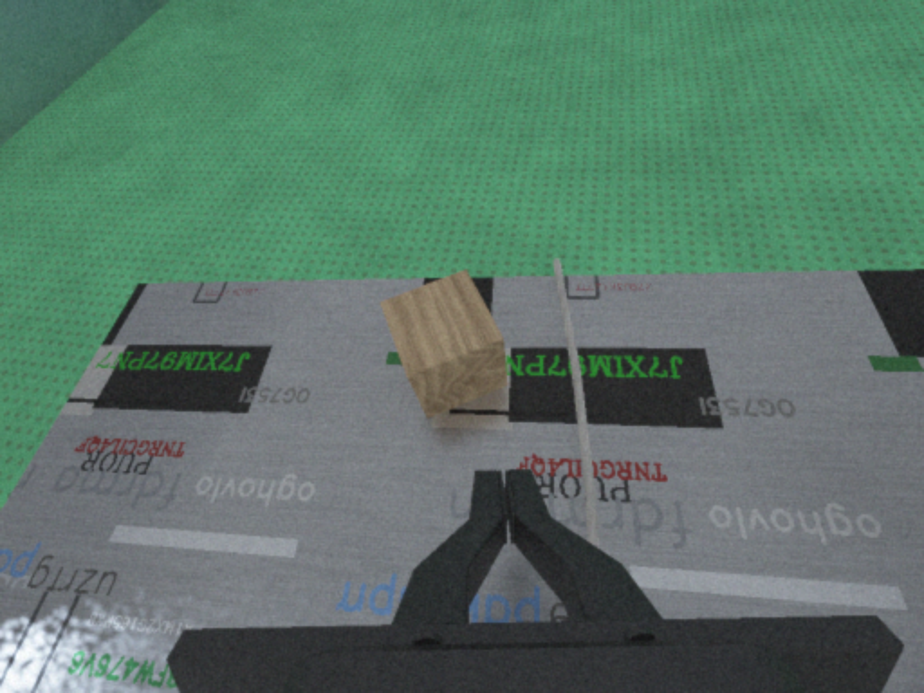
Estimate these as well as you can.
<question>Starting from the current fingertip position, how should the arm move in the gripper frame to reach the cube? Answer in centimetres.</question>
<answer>left 1.8 centimetres, up 1.2 centimetres and forward 7.8 centimetres</answer>
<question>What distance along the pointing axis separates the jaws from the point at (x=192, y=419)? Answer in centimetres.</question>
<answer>approximately 10.9 centimetres</answer>
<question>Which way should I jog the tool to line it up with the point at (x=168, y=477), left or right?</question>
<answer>left</answer>
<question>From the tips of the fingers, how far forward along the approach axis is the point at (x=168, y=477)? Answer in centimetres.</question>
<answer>approximately 8.4 centimetres</answer>
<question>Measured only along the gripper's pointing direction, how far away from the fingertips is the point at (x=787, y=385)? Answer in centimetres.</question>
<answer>approximately 8.6 centimetres</answer>
